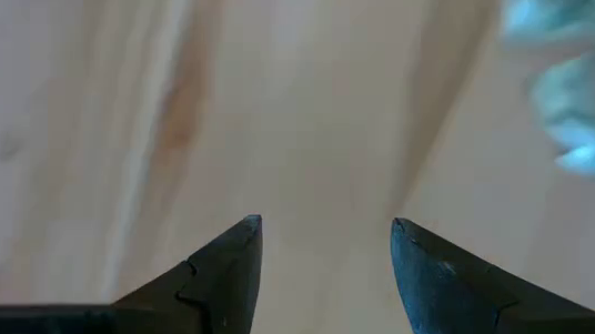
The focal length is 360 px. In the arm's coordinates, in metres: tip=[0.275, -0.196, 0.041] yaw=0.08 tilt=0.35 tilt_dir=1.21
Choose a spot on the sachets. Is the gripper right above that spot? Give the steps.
Sachets: at (568, 82)
Spot straight below the gripper: (307, 214)
Error right in the image ~ 0.118 m
Error up in the image ~ 0.058 m
Image right, in the arm's axes = (cos(yaw), sin(yaw)) = (cos(0.08), sin(0.08)) = (0.997, 0.080)
Image up, in the arm's axes = (-sin(yaw), cos(yaw)) = (-0.080, 0.997)
Move = error right * image right + error up * image up = 0.118 * (0.997, 0.080) + 0.058 * (-0.080, 0.997) = (0.113, 0.067) m
New position = tip + move = (0.275, -0.196) + (0.113, 0.067) = (0.388, -0.129) m
Length of the move = sqrt(0.113**2 + 0.067**2) = 0.131 m
Lined up (within 0.02 m)? 0.131 >= 0.02, so no
